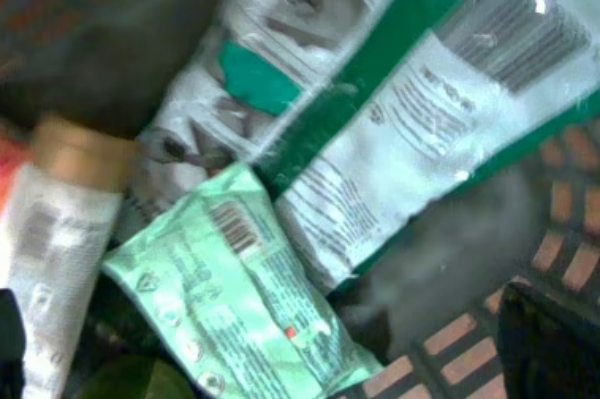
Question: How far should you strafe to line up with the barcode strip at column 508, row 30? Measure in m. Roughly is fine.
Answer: right by 0.08

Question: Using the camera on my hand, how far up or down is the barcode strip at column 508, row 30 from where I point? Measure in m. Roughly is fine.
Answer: up by 0.03

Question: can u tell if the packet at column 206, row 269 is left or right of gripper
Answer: left

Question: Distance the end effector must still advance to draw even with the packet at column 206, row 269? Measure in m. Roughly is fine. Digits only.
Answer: 0.12

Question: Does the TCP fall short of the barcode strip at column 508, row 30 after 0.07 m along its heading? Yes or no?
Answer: Yes.

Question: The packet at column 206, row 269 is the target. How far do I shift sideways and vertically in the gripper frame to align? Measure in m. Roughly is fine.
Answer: left by 0.03, down by 0.09

